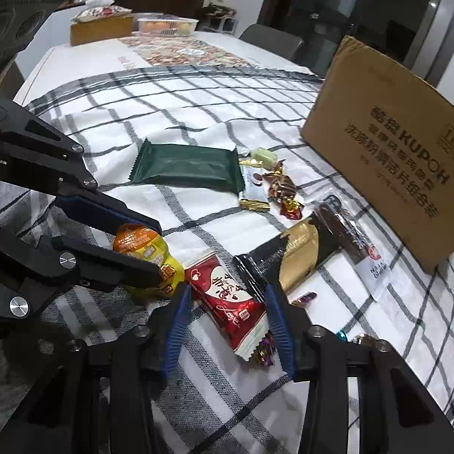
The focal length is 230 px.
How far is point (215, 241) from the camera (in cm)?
15.6
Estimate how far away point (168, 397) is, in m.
0.092
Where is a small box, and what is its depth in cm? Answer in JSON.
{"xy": [423, 183], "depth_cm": 16.1}
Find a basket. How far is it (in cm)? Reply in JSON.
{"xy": [182, 29], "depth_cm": 65.2}
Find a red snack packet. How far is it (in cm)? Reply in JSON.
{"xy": [234, 309], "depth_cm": 11.0}
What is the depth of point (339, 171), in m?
0.244
